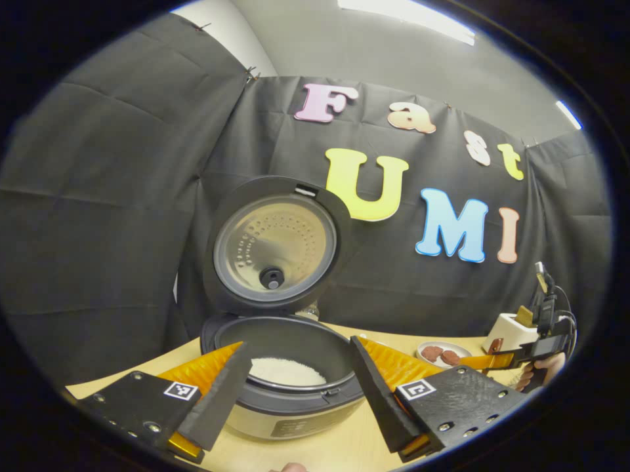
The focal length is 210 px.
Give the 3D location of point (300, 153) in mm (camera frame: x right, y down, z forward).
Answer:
(-59, -409, 843)

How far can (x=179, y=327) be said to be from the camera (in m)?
0.691

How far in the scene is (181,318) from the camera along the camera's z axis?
28.26 inches

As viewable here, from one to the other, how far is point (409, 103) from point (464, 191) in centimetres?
61.6

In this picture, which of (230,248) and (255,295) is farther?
(255,295)

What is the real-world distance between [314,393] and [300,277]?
250 millimetres

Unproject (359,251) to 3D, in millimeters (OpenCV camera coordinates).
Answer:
(172, 67, 795)

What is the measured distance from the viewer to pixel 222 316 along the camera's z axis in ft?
0.997

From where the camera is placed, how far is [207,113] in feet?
2.385

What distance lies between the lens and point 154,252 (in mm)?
573

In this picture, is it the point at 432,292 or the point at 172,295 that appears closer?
the point at 172,295

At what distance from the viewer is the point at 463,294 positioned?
73.9cm

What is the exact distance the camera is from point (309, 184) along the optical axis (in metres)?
0.295

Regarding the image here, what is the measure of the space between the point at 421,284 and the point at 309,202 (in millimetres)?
701

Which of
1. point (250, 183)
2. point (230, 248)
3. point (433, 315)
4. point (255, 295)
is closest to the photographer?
point (250, 183)

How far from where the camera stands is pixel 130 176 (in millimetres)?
453

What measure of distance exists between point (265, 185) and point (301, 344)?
33.0cm

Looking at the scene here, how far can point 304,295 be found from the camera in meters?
0.394

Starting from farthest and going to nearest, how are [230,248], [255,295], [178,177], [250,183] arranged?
[178,177], [255,295], [230,248], [250,183]

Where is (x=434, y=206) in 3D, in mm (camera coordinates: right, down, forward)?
(511, -141, 781)

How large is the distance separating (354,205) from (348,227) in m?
0.461

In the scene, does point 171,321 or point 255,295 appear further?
point 171,321

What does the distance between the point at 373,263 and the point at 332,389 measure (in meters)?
0.654
